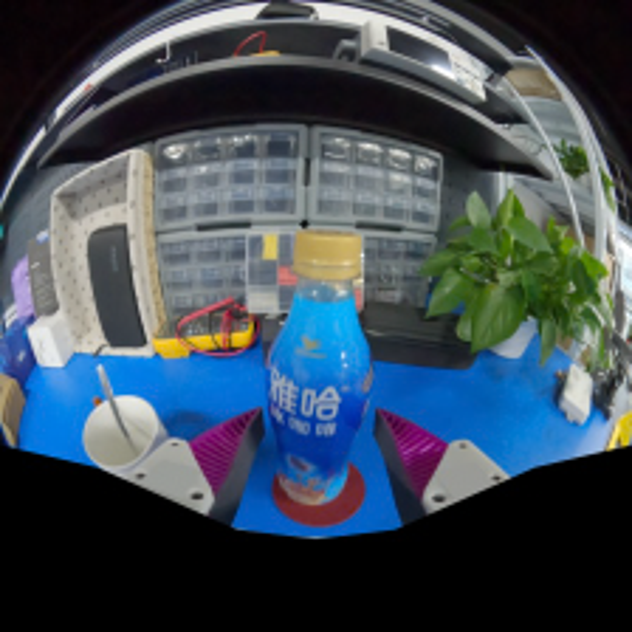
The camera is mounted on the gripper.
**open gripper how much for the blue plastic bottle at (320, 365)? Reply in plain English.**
I'd estimate 5.0cm.

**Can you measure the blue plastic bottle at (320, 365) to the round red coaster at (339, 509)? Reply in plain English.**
16.6cm or so.

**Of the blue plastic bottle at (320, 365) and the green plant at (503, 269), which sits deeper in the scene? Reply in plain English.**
The green plant lies farther out.

